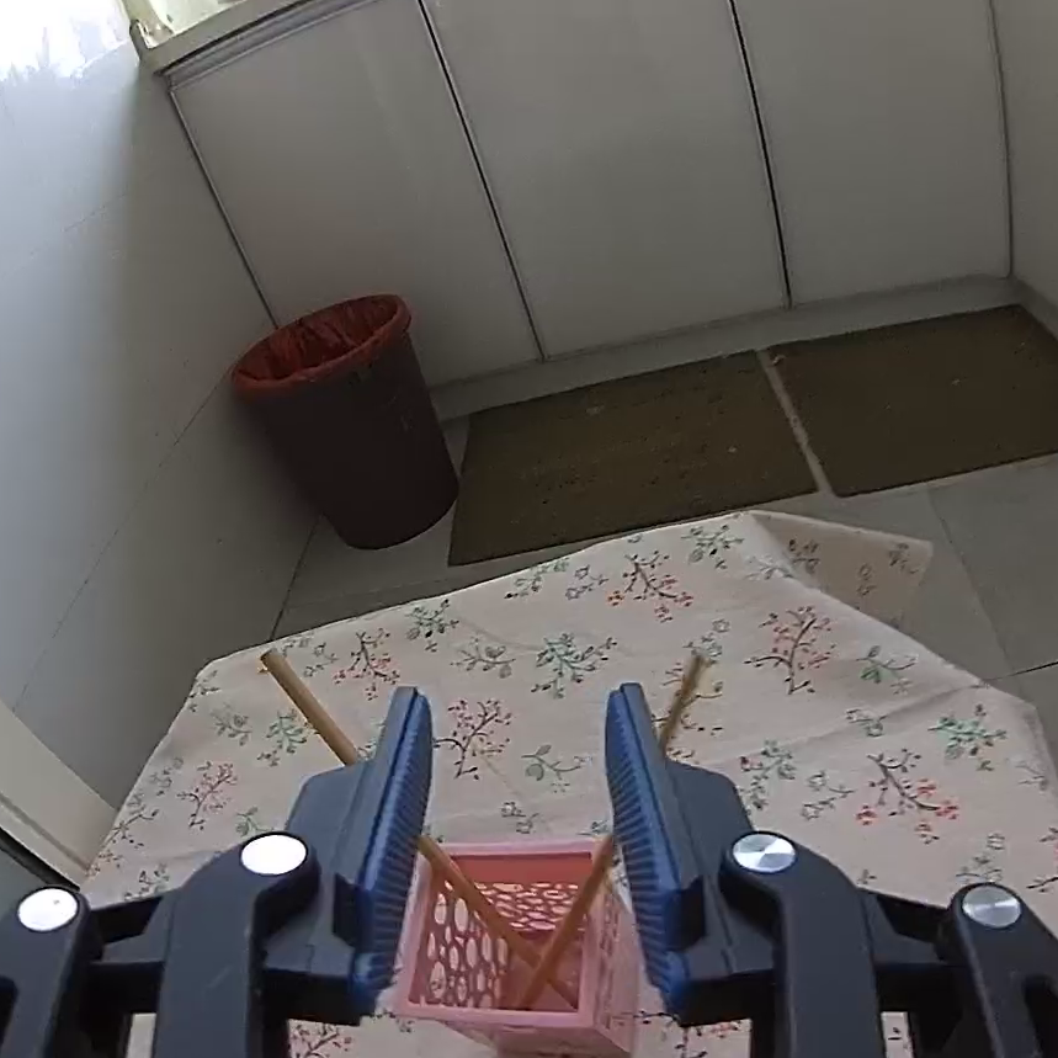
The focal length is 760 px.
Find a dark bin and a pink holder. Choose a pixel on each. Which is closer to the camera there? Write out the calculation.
Dark bin: at (331, 387), depth ≈ 90.4 cm
Pink holder: at (455, 976), depth ≈ 26.5 cm
Comparison: 26.5 < 90.4
Answer: pink holder
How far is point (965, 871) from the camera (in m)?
0.293
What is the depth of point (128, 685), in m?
0.712
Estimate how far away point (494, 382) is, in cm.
122.7
